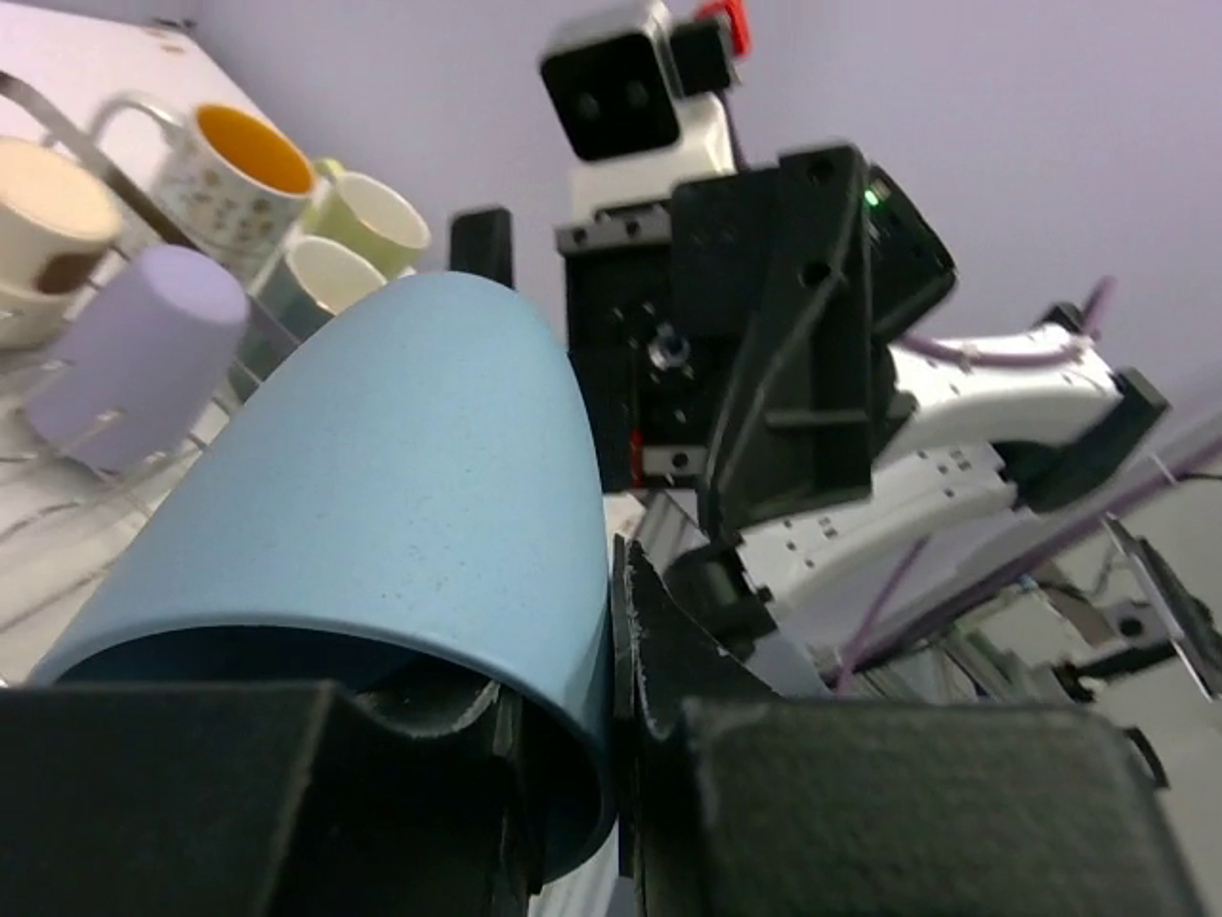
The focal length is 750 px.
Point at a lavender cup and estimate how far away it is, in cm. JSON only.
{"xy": [146, 354], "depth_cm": 35.0}
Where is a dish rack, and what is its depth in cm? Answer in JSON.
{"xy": [69, 516], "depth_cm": 38.7}
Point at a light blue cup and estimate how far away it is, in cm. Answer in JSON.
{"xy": [396, 501], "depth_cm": 9.8}
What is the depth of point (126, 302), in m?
0.346
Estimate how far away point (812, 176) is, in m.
0.208
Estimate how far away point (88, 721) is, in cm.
3.3
